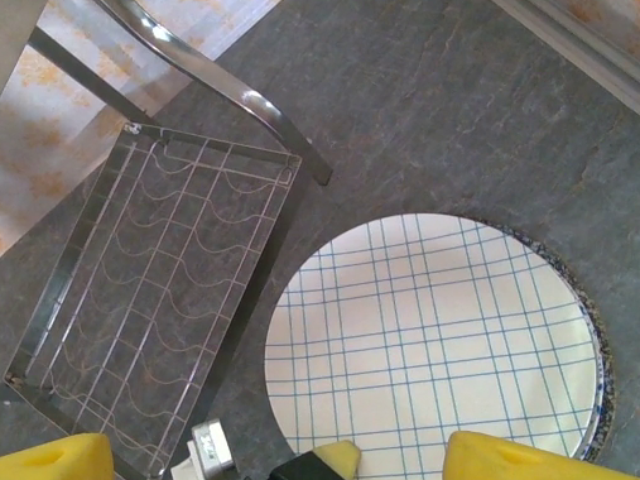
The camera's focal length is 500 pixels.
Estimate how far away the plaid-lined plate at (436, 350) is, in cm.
42.8
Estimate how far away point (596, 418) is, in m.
0.359
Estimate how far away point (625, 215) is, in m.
0.409
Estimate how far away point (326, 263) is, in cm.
49.2
